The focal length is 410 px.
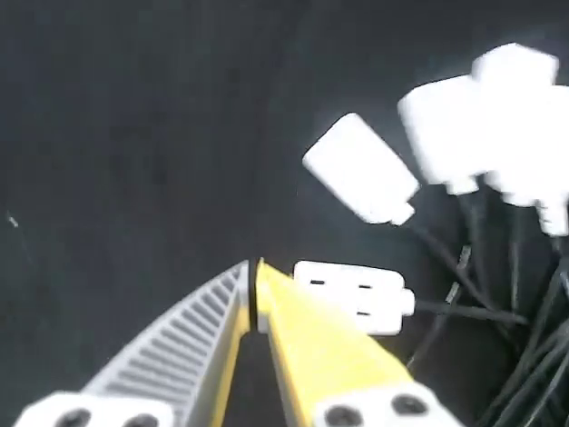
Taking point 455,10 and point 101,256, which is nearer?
point 101,256

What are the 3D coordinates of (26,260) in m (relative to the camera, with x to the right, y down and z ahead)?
(-0.118, 0.021, 0.187)

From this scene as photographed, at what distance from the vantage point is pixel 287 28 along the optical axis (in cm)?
21.9

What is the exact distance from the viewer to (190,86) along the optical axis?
0.207 m

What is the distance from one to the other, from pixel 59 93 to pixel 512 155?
22.7cm

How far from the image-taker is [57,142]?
7.64 inches

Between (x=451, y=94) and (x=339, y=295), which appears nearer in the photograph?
(x=339, y=295)

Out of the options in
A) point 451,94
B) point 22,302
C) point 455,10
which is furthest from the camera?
point 455,10

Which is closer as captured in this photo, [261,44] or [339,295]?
[339,295]

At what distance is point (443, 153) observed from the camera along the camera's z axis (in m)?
0.211

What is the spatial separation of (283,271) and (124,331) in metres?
0.079

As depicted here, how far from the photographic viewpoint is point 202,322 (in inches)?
3.96

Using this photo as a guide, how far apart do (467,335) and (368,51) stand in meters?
0.158

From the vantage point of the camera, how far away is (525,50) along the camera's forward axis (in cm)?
23.4

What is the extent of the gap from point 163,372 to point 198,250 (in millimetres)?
116

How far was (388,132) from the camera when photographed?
22.0 cm

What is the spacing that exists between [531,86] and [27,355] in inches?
11.09

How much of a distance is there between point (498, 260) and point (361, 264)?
0.075 m

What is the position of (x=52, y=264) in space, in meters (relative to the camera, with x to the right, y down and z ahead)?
(-0.107, 0.024, 0.188)

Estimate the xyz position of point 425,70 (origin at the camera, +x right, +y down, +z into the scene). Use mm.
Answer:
(77, -78, 228)

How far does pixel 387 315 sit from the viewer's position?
18.9cm

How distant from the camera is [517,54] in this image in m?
0.228

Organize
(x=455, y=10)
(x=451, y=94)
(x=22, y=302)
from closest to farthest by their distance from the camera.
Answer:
(x=22, y=302), (x=451, y=94), (x=455, y=10)
